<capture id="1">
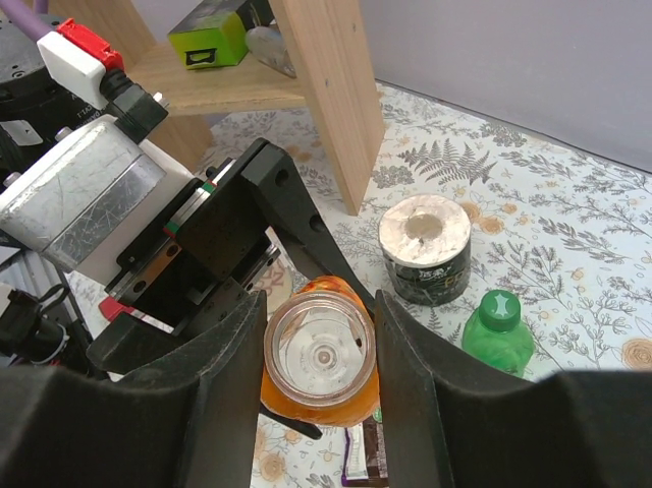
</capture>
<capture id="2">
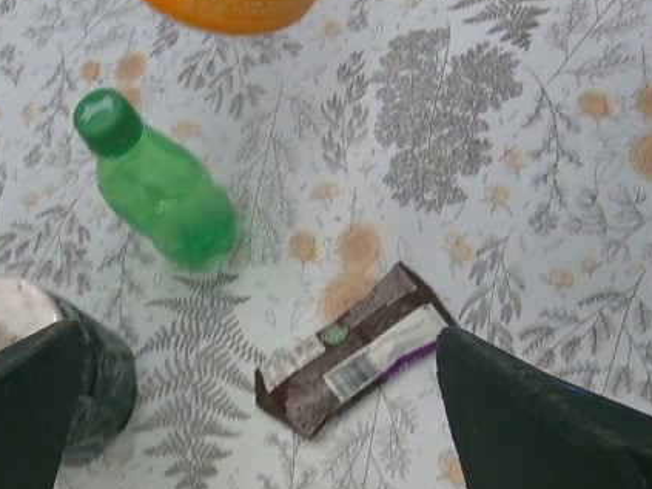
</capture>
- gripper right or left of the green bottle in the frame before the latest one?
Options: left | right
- left
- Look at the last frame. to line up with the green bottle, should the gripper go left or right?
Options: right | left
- left
